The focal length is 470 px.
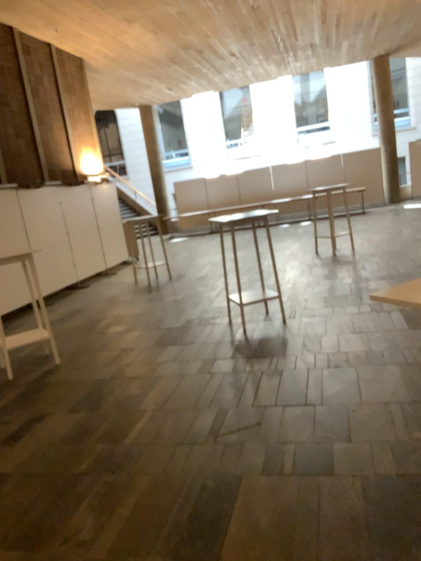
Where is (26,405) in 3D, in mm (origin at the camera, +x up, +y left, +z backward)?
(-1081, 1510, -3889)

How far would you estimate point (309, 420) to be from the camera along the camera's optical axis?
2982mm

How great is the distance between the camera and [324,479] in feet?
7.78

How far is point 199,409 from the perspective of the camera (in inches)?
132

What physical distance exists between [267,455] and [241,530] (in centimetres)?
58

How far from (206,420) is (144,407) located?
57cm

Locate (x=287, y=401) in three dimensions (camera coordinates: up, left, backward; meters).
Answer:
(-0.89, -0.54, -3.30)

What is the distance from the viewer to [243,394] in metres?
3.51

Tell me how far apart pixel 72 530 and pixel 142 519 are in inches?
13.7

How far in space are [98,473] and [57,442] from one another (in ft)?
1.94

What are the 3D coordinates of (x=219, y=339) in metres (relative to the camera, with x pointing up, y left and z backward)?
(-0.66, -0.10, -4.78)

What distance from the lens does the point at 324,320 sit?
15.8 feet

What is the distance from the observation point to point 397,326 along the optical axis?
439 cm

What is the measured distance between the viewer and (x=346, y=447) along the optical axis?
2.63 metres

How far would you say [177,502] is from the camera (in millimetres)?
2377

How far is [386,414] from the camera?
115 inches
